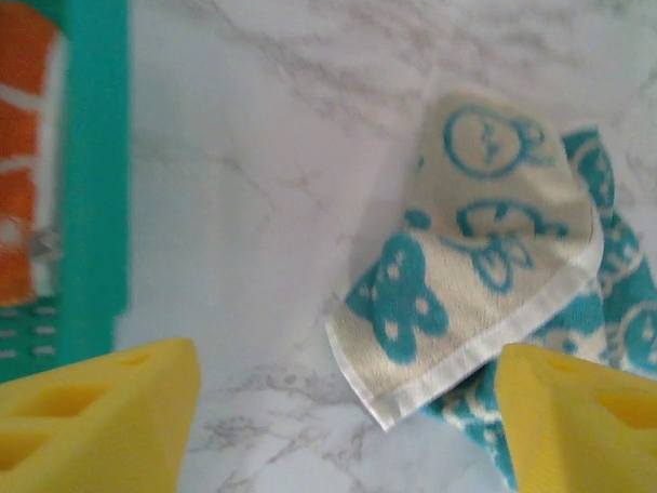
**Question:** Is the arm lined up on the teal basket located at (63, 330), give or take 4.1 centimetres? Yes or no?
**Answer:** no

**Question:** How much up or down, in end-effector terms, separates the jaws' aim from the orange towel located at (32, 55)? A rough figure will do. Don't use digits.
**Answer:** up by five centimetres

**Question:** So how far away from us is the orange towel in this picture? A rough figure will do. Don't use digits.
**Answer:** nineteen centimetres

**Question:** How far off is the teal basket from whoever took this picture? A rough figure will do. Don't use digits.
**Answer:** eleven centimetres

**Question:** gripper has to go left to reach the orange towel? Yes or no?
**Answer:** yes

